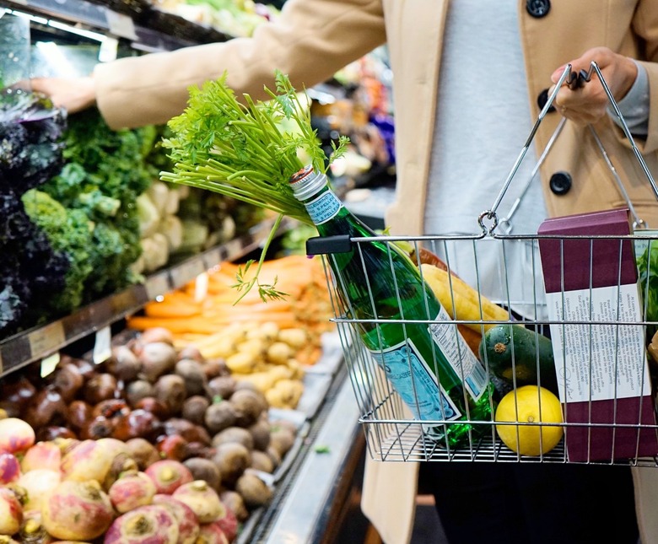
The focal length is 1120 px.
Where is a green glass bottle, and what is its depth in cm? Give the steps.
Location: (404, 341)
Endpoints: (300, 171), (475, 437)
Span in the image = sqrt((475 - 300)^2 + (437 - 171)^2) = 318 px
Real span ≈ 26.6 cm
Depth = focal length * real span / span in the image = 1120 * 26.6 / 318 = 93.7 cm
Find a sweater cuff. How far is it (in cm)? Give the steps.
Location: (634, 105)
Endpoints: (631, 133), (641, 65)
Span in the image = sqrt((641 - 631)^2 + (133 - 65)^2) = 69 px
Real span ≈ 6.7 cm
Depth = focal length * real span / span in the image = 1120 * 6.7 / 69 = 108.8 cm
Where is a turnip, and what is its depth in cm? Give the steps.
Location: (144, 527)
Endpoints: (105, 533), (176, 523)
Span in the image = sqrt((176 - 105)^2 + (533 - 523)^2) = 72 px
Real span ≈ 7.8 cm
Depth = focal length * real span / span in the image = 1120 * 7.8 / 72 = 121.3 cm
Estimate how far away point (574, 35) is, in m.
1.19
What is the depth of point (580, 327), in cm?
89.4
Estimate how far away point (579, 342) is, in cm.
89.9
